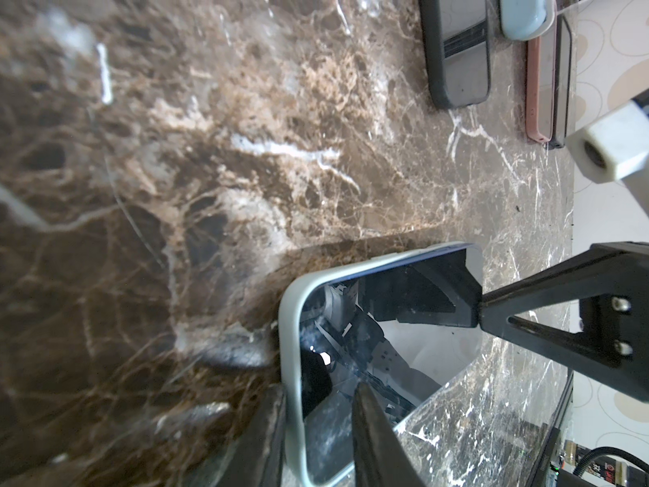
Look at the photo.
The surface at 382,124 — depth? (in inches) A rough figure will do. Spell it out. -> Five inches.
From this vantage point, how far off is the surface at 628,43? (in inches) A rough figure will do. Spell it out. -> Twenty inches.
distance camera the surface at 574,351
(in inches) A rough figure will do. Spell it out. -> Six inches.
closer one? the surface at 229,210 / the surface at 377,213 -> The surface at 229,210.
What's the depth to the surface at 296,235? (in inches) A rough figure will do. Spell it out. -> Four inches.
